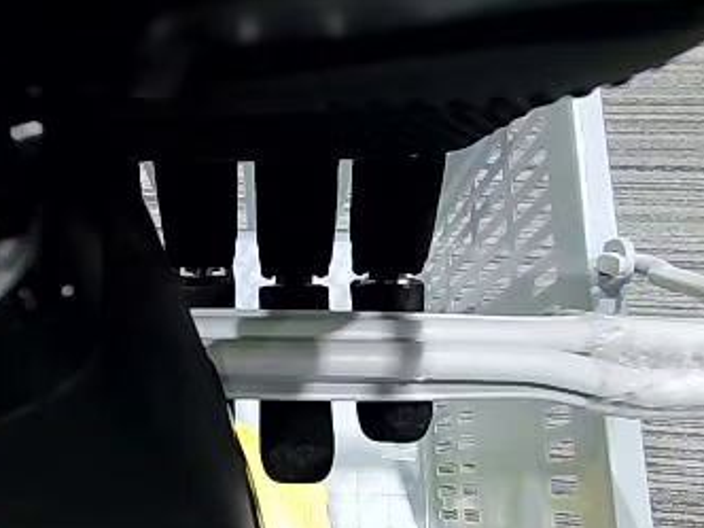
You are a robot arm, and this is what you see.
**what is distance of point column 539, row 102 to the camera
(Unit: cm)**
7.5

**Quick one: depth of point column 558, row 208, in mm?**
277

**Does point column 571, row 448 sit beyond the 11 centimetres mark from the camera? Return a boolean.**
true

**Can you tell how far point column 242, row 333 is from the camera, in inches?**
3.8

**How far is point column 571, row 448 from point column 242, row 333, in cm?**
19.6

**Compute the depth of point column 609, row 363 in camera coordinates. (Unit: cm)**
10.4

